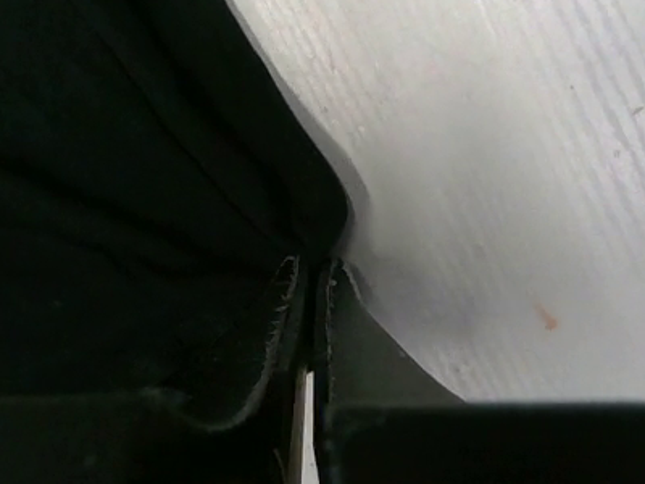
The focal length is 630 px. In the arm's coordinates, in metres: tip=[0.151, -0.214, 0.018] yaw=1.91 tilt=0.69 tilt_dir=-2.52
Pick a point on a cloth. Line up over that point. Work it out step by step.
Cloth: pixel (78, 175)
Going straight down, the gripper lands at: (328, 257)
Offset right in the picture ≈ -0.066 m
Offset up in the picture ≈ 0.018 m
Picture right, in the arm's axes = (cos(yaw), sin(yaw)) = (cos(1.91), sin(1.91)) = (-0.333, 0.943)
Picture up, in the arm's axes = (-sin(yaw), cos(yaw)) = (-0.943, -0.333)
Move = offset right * picture right + offset up * picture up = -0.066 * (-0.333, 0.943) + 0.018 * (-0.943, -0.333) = (0.005, -0.068) m
New position = tip + move = (0.151, -0.214) + (0.005, -0.068) = (0.156, -0.282) m
Distance to move = sqrt(0.005^2 + (-0.068)^2) = 0.068 m
Already lined up (within 0.02 m)? 0.068 >= 0.02, so no
